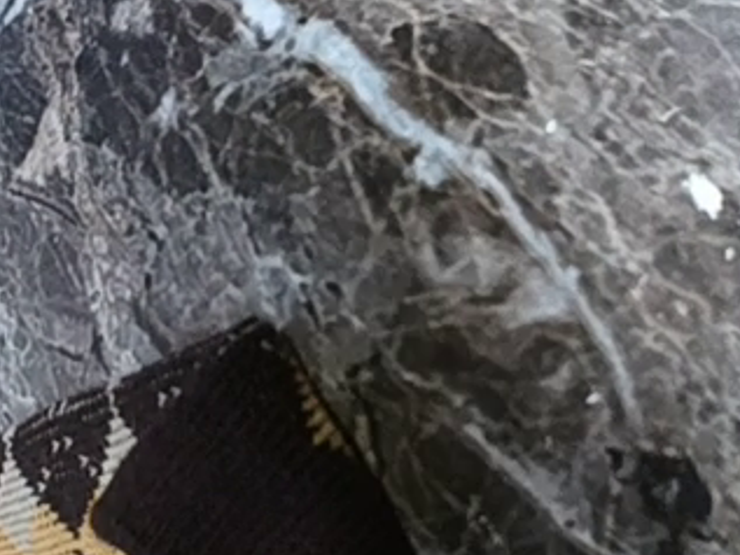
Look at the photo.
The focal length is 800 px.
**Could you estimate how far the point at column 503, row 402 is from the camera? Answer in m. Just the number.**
0.091

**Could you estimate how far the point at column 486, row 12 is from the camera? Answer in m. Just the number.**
0.094

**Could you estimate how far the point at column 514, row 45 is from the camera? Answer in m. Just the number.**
0.092

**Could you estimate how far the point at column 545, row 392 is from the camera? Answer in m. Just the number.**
0.088

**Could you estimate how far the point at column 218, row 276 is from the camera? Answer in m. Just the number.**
0.112

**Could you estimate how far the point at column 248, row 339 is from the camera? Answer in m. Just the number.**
0.098

